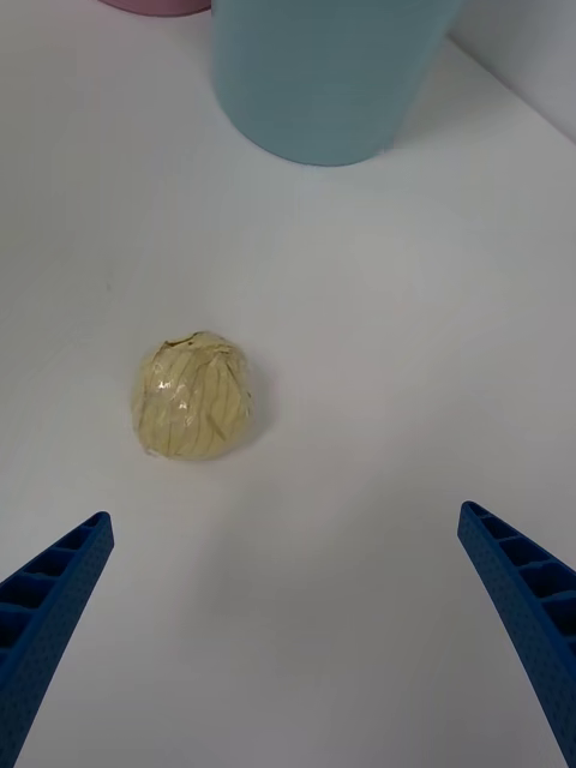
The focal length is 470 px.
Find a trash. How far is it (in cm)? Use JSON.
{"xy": [195, 397], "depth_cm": 21.9}
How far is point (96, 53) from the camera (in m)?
0.333
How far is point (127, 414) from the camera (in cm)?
27.1
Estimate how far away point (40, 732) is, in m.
0.224
